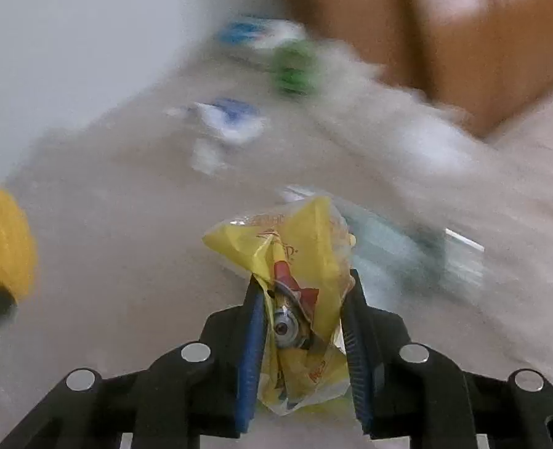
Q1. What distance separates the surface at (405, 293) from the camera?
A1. roughly 255 millimeters

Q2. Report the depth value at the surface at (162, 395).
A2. roughly 67 millimeters

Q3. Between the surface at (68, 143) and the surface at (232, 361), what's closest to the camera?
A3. the surface at (232, 361)

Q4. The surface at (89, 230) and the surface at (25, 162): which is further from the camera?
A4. the surface at (25, 162)

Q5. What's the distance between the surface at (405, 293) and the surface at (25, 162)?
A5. roughly 543 millimeters

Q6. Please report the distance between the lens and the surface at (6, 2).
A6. roughly 329 millimeters

